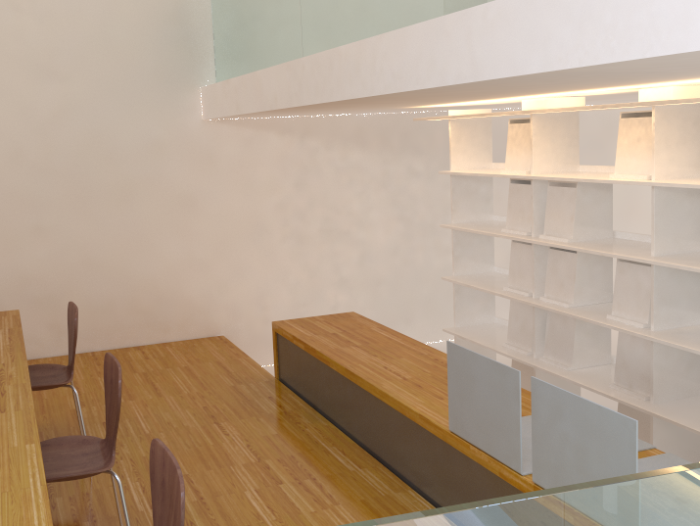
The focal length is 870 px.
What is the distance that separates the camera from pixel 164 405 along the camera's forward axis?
468cm

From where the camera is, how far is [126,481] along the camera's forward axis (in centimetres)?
365

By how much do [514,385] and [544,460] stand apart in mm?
244

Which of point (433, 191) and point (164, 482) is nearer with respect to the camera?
point (164, 482)

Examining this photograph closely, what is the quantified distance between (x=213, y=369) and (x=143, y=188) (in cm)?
144

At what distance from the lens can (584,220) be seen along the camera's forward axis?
4.36 metres

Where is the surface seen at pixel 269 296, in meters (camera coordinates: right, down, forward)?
(-0.59, 0.24, 6.39)

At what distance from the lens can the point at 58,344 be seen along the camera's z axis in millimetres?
5852

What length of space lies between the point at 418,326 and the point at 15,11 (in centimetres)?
370

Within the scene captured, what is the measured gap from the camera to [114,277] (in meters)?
5.94

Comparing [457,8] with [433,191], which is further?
[433,191]

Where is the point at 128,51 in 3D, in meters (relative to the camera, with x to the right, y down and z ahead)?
(-1.49, -1.42, 5.79)

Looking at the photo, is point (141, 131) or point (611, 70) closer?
point (611, 70)

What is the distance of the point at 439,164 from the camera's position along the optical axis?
267 inches

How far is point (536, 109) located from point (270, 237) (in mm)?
2475

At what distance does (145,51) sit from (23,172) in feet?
3.76

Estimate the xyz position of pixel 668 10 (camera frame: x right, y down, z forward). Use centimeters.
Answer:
(69, -55, 188)

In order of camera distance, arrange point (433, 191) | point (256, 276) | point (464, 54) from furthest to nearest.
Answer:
point (433, 191)
point (256, 276)
point (464, 54)

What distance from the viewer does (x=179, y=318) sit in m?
6.15

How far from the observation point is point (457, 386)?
9.98 feet

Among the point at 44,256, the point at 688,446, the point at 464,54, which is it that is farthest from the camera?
the point at 44,256

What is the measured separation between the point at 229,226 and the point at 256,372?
136cm

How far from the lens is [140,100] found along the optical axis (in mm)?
5861
